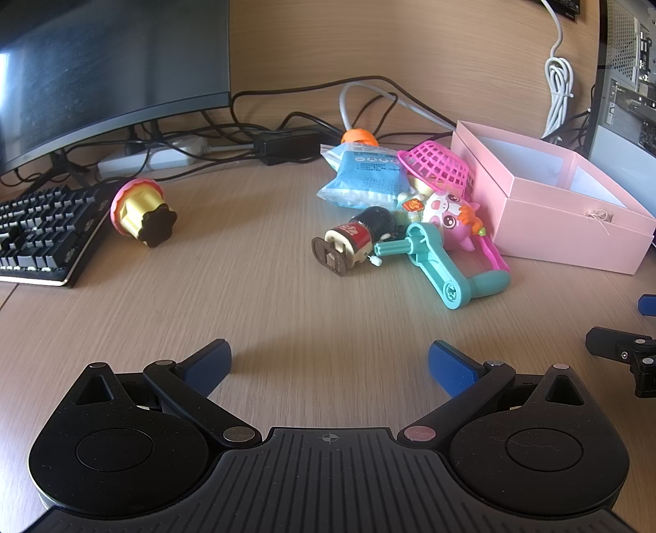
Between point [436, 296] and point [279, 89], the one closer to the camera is point [436, 296].
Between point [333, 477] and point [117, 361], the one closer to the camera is point [333, 477].
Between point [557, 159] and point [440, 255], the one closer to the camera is point [440, 255].
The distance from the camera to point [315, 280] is 0.200 m.
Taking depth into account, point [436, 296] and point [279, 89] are 0.370 m apart.
